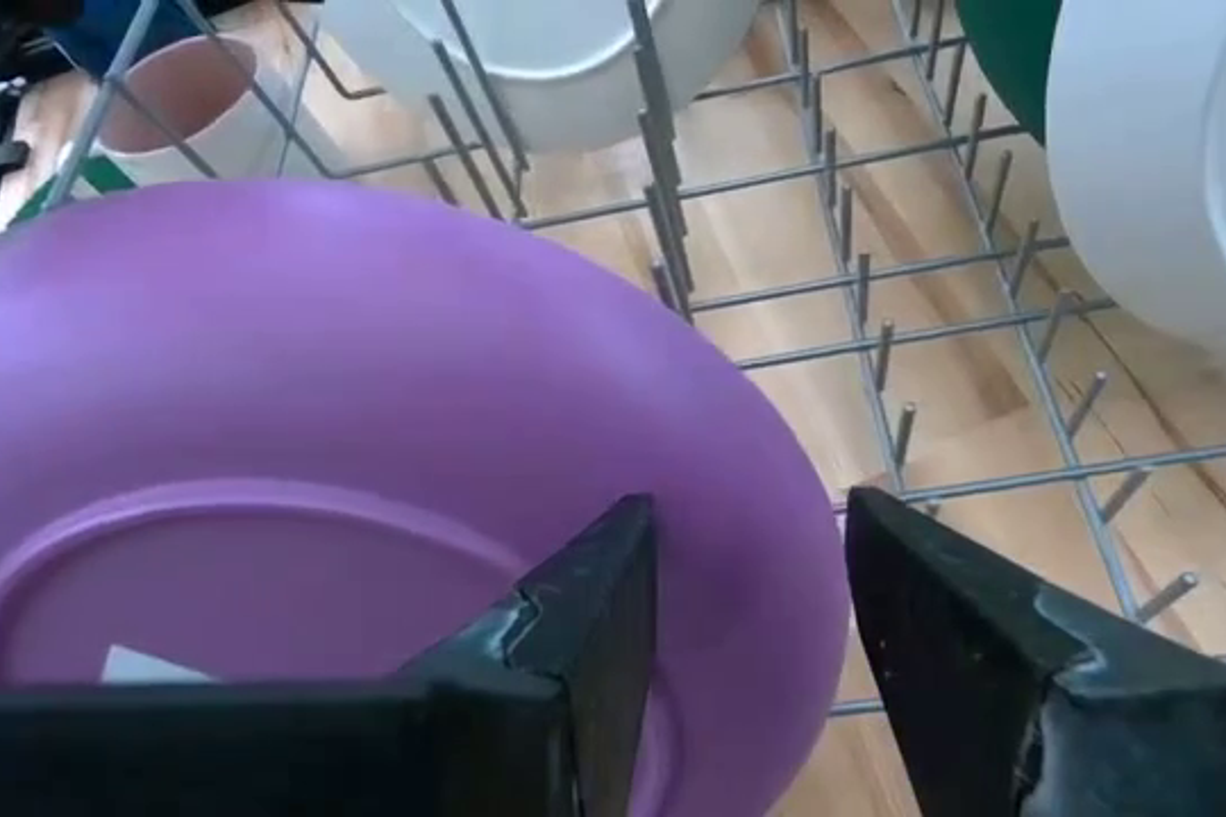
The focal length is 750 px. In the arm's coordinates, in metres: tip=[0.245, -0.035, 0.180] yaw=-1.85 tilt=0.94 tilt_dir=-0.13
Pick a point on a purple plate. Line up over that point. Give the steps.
Purple plate: pixel (321, 393)
Going straight down, the gripper lands at: (764, 541)
Gap right in the picture ≈ -0.053 m
Gap up in the picture ≈ 0.010 m
Picture right, in the arm's axes = (cos(yaw), sin(yaw)) = (cos(-1.85), sin(-1.85)) = (-0.276, -0.961)
Picture up, in the arm's axes = (-sin(yaw), cos(yaw)) = (0.961, -0.276)
Move = gap right × picture right + gap up × picture up = -0.053 × (-0.276, -0.961) + 0.010 × (0.961, -0.276) = (0.024, 0.048) m
Goal = tip + move = (0.245, -0.035) + (0.024, 0.048) = (0.269, 0.013) m
Length of the move = √(0.024² + 0.048²) = 0.054 m
Lined up before moving (within 0.02 m)? 0.054 ≥ 0.02, so no
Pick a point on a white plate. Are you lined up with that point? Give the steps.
White plate: pixel (555, 44)
Going straight down, the gripper lands at: (764, 541)
Gap right in the picture ≈ -0.086 m
Gap up in the picture ≈ 0.267 m
Picture right, in the arm's axes = (cos(yaw), sin(yaw)) = (cos(-1.85), sin(-1.85)) = (-0.276, -0.961)
Picture up, in the arm's axes = (-sin(yaw), cos(yaw)) = (0.961, -0.276)
Move = gap right × picture right + gap up × picture up = -0.086 × (-0.276, -0.961) + 0.267 × (0.961, -0.276) = (0.280, 0.009) m
Goal = tip + move = (0.245, -0.035) + (0.280, 0.009) = (0.525, -0.026) m
Length of the move = √(0.280² + 0.009²) = 0.280 m
Lined up (within 0.02 m)? 0.280 ≥ 0.02, so no
